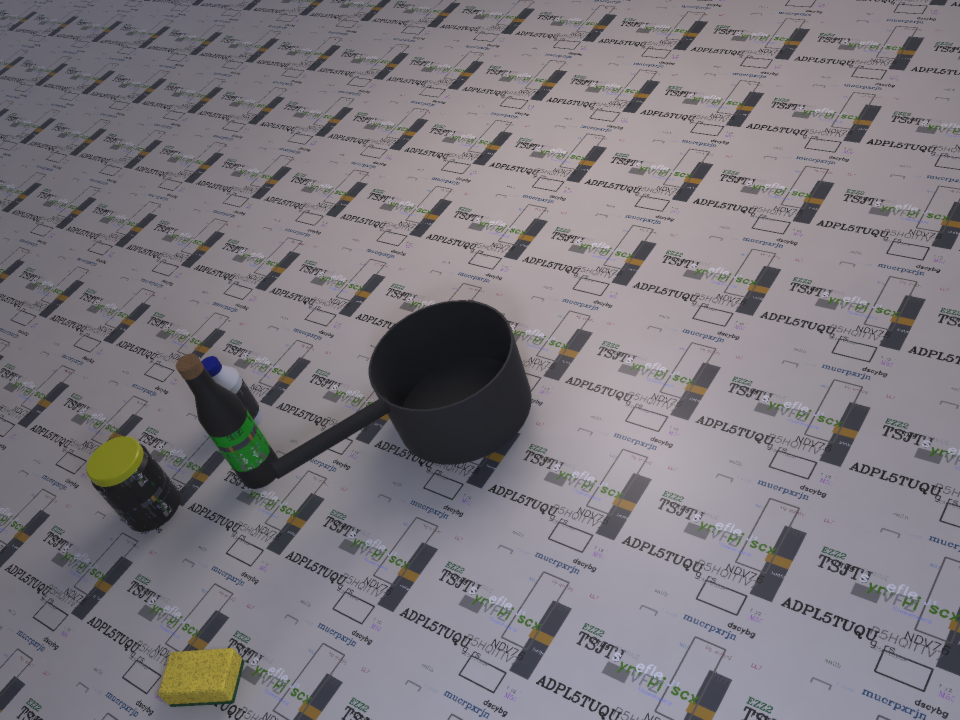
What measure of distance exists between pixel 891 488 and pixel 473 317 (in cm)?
58.4

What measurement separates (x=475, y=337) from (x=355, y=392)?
0.203m

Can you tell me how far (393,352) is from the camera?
1.465 metres

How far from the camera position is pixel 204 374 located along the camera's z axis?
4.410ft

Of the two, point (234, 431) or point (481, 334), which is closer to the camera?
point (234, 431)

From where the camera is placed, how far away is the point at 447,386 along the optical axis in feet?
4.929

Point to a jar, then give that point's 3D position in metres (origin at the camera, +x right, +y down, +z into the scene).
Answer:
(133, 483), at (-0.463, 0.165, 1.404)

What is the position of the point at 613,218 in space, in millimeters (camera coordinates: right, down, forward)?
(211, -224, 1664)

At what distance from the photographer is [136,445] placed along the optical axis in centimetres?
141.9

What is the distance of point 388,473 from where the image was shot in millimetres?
1425

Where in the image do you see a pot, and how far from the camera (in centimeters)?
[437,376], 152.2 centimeters

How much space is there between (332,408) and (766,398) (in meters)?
0.616

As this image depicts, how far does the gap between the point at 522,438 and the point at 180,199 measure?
3.333ft

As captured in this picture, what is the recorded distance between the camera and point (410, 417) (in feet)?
4.413

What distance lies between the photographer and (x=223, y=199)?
202.2 centimetres

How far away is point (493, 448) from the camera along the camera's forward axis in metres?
1.395

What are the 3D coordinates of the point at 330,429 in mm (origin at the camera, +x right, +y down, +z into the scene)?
(-189, 88, 1327)

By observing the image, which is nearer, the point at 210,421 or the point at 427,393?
the point at 210,421

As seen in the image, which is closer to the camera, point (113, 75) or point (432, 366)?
point (432, 366)
